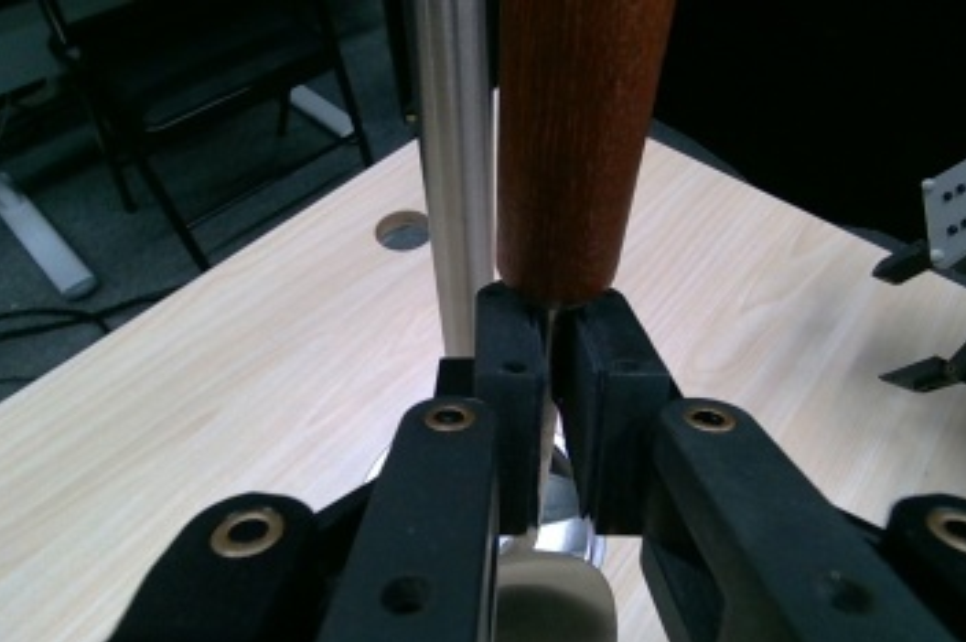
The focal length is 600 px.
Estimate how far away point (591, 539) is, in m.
0.345
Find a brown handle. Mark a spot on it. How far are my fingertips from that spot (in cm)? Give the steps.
Where the fingertips would meet: at (558, 340), depth ≈ 11.2 cm
Brown handle: at (583, 48), depth ≈ 7.1 cm
Ahead = object depth − fingertip depth = 7.1 − 11.2 = -4.1 cm
Right of the fingertips ≈ 0.0 cm
Down from the fingertips ≈ -3.6 cm
Straight-line distance = √(ahead² + right² + down²) = √((-4.1)² + 0.0² + (-3.6)²) = 5.5 cm
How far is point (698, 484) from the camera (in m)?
0.065
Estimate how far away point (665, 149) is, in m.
0.574
